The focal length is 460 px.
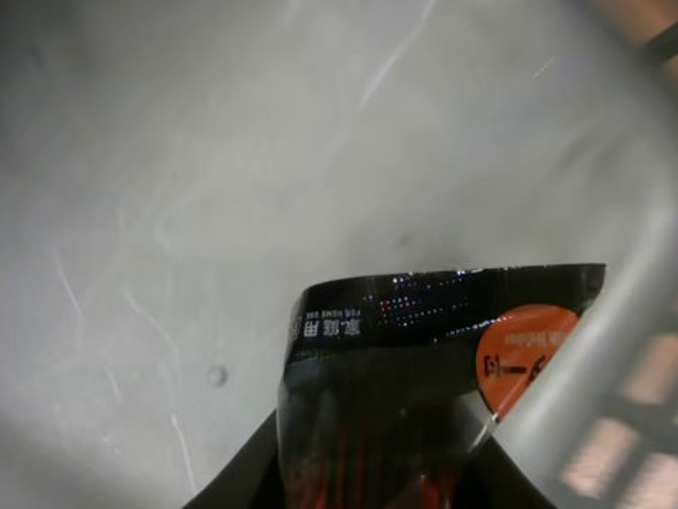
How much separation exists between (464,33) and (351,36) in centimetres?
4.0

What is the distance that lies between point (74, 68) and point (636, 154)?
0.197 metres

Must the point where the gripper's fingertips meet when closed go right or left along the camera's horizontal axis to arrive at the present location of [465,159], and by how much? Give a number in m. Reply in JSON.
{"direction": "right", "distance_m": 0.039}

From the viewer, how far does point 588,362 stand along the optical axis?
16.5cm

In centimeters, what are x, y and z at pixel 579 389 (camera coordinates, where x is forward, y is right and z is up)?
(16.3, 9.0, -5.0)

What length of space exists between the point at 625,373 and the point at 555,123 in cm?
9.4

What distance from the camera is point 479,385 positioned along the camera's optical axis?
0.063m

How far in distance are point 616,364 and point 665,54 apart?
10.9 centimetres

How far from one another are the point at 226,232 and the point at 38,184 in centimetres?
5.8

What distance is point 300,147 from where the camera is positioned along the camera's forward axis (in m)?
0.156

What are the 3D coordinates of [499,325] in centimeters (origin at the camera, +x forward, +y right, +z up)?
(6.5, 2.3, -1.0)

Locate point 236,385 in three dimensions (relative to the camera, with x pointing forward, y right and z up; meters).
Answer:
(0.158, -0.034, -0.044)

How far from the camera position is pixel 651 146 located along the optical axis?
16.5cm

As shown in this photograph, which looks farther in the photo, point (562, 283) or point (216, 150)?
point (216, 150)

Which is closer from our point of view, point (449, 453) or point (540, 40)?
point (449, 453)

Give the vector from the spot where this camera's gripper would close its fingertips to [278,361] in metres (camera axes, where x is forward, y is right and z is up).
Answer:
(0.063, -0.027, -0.002)

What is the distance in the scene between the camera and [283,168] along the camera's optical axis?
15.6 cm

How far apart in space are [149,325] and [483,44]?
0.150 m

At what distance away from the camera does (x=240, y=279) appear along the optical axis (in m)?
0.156

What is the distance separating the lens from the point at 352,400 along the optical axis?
0.065 metres

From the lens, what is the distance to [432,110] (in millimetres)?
159

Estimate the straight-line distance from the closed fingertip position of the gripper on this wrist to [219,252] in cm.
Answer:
8.3

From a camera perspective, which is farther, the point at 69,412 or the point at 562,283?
the point at 69,412

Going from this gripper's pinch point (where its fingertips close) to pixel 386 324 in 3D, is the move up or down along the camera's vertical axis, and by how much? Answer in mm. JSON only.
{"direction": "up", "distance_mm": 24}

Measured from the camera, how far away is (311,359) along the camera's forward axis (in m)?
0.069
